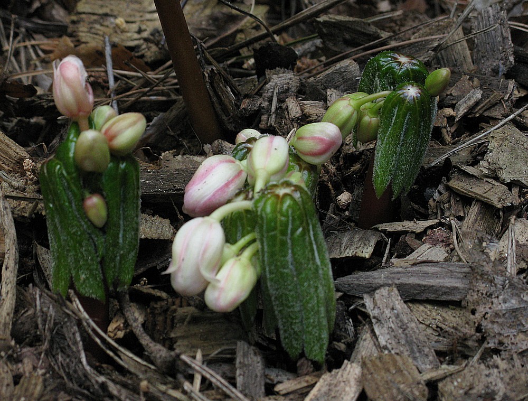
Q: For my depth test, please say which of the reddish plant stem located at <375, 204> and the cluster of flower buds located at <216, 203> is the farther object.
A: the reddish plant stem
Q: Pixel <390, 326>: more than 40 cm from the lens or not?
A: no
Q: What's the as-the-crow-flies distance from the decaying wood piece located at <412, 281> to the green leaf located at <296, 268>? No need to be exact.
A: roughly 4 cm
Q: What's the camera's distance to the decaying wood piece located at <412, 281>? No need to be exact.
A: roughly 21 cm
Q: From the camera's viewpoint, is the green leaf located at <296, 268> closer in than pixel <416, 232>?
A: yes
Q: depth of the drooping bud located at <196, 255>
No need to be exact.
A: roughly 18 cm
